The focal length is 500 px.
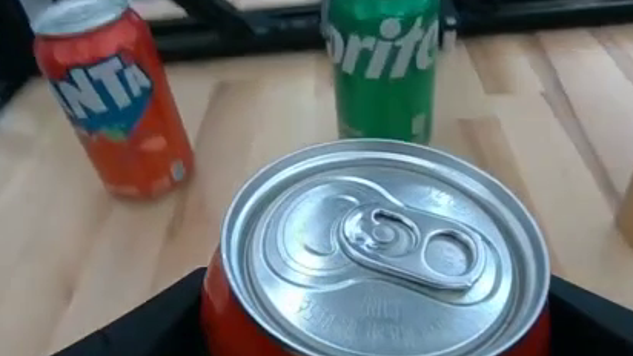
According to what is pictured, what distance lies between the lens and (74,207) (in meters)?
0.350

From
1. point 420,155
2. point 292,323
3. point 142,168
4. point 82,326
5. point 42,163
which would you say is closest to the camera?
point 292,323

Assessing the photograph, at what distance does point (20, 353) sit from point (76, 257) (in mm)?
67

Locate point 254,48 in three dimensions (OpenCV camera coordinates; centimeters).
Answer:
(-5.9, -12.4, 48.7)

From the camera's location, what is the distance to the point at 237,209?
0.088 metres

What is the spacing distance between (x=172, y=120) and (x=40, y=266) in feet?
0.402

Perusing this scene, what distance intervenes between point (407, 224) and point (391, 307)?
1.8 cm

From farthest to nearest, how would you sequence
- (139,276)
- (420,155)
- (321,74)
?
(321,74), (139,276), (420,155)

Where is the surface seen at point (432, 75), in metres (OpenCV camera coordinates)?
(0.072, -0.063, 0.311)

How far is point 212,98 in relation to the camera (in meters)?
0.441

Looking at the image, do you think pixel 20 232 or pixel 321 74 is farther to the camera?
pixel 321 74

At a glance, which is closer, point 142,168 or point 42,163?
point 142,168

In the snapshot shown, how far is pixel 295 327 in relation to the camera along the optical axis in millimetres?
72

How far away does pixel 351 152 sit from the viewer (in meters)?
0.102

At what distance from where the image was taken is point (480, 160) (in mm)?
340

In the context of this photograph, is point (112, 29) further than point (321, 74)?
No

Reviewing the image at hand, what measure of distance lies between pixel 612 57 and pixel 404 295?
43.6 cm

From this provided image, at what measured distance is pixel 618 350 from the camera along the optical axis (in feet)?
0.229

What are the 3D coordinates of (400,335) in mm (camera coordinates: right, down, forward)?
(12, 23, 72)

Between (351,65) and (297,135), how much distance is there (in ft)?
0.329

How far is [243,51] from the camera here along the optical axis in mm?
490

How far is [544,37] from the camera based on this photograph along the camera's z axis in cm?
46.1

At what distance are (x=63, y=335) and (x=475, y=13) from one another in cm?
42.8
